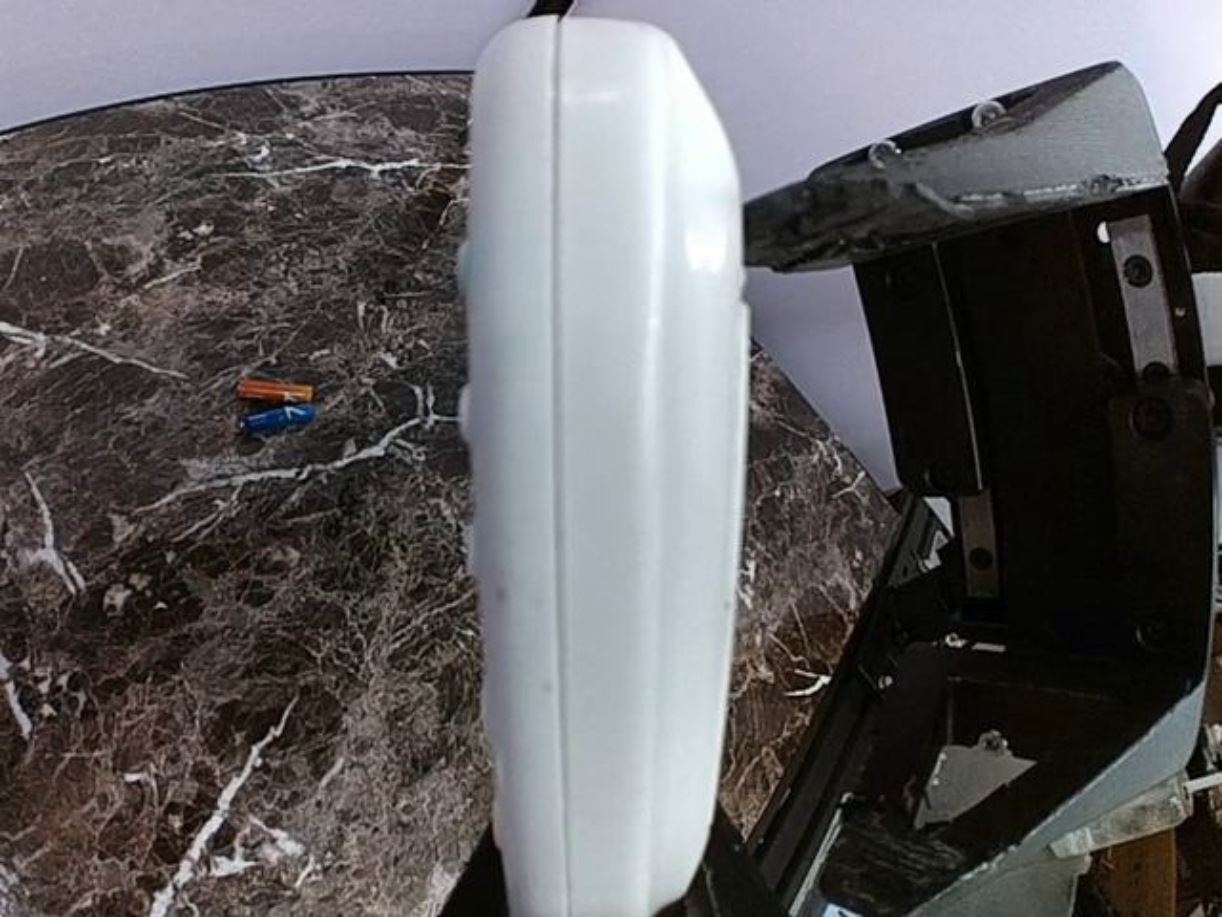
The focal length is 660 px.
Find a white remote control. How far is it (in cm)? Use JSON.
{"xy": [604, 411], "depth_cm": 4.1}
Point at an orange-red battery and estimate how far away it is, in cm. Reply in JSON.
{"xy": [256, 390], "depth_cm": 33.1}
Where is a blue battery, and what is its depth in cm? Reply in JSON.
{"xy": [294, 415], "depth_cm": 33.9}
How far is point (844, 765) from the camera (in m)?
0.430
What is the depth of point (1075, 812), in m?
0.070
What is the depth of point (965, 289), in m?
0.111
